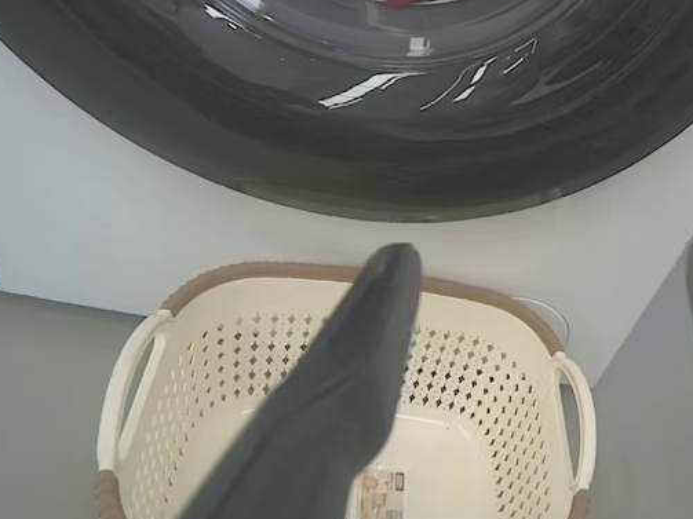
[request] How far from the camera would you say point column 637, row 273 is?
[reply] 19.5 in
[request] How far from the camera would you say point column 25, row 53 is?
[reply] 16.4 in
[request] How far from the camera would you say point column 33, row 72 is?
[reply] 18.0 in
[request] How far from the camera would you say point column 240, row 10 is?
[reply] 16.4 in
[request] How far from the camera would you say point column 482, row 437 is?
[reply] 22.7 in
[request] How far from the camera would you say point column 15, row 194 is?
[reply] 21.2 in
